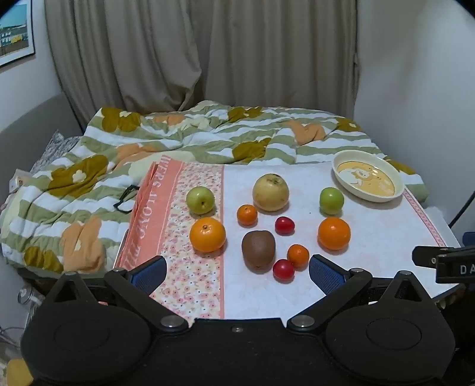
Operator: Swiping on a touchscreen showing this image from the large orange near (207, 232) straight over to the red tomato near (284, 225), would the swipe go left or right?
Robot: Right
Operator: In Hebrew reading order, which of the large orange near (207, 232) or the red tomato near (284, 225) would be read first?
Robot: The red tomato
